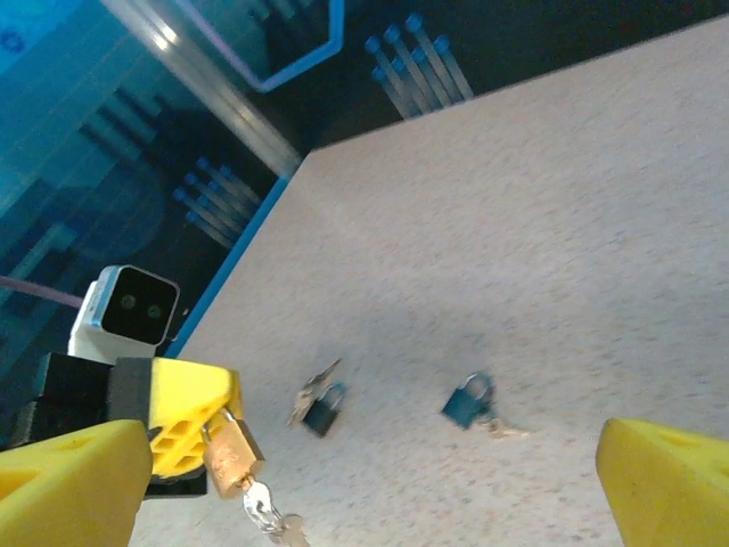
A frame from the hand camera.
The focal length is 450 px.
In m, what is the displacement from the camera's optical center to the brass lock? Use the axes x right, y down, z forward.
(-0.058, 0.080, 0.194)

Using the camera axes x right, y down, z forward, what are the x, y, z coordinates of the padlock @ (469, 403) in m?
(0.076, 0.092, 0.326)

